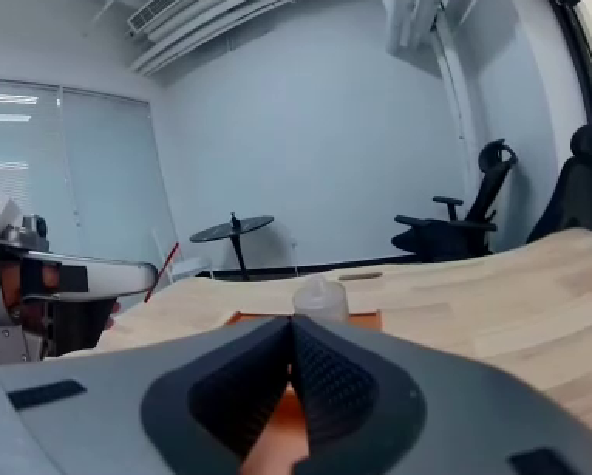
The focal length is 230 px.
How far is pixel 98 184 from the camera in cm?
174.7

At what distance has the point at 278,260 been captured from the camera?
98.57 inches

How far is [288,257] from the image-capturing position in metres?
2.464

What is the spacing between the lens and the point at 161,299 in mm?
710

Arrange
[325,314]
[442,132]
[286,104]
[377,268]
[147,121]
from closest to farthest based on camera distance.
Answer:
[325,314]
[377,268]
[442,132]
[286,104]
[147,121]

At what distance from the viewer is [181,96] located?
7.431 feet

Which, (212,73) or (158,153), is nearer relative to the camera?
(212,73)

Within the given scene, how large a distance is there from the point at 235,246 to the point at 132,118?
6.058 feet

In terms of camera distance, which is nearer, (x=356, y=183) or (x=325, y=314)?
(x=325, y=314)

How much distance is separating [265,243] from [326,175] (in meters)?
0.970

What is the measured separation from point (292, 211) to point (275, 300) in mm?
1739

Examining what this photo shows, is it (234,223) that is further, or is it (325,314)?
(234,223)

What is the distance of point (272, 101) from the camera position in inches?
79.28

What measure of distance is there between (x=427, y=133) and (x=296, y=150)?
46.93 inches

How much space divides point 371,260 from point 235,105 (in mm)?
2065

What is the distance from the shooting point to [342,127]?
191.3cm

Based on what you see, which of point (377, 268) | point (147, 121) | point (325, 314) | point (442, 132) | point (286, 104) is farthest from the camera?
point (147, 121)

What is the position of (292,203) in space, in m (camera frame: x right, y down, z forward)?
(-0.030, -0.330, 2.259)

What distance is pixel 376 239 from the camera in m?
2.125

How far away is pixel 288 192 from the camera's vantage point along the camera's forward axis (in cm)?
224.0

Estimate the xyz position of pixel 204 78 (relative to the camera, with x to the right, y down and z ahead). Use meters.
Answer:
(-1.033, -1.760, 2.137)

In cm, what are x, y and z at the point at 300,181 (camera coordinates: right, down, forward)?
(4.6, -52.7, 217.2)

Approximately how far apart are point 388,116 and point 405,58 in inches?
22.54
